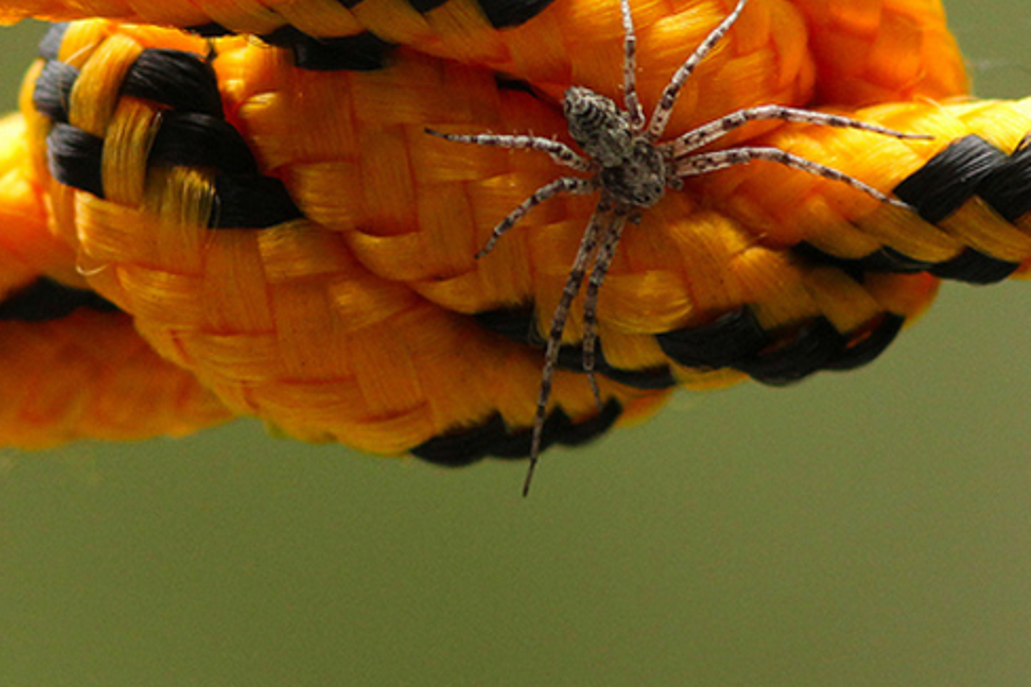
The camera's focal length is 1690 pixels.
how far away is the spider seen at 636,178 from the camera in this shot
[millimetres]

75

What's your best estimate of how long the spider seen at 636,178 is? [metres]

0.024

